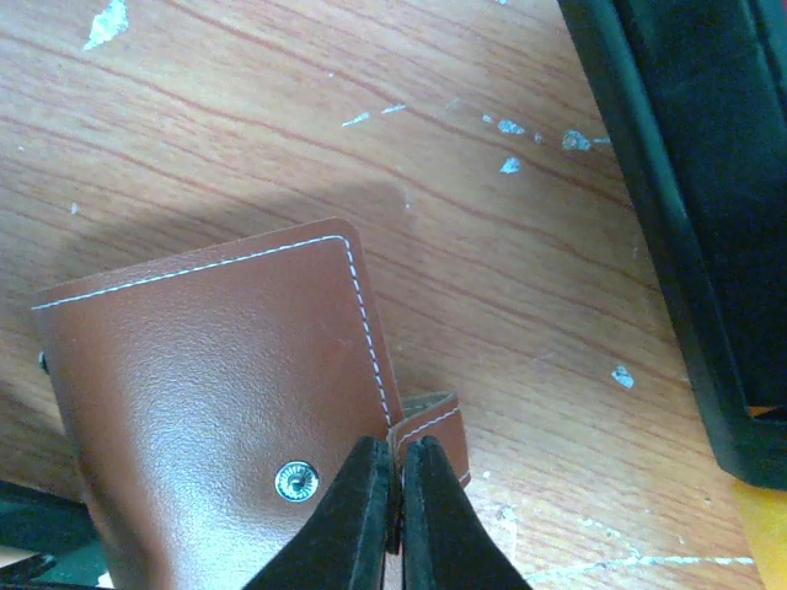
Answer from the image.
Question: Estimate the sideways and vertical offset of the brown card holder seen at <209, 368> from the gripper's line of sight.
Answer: 4.2cm to the left and 1.0cm up

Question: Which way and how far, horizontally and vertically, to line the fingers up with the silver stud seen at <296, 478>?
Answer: 2.4cm to the left and 1.5cm down

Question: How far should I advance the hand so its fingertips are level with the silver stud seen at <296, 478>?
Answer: 0.7cm

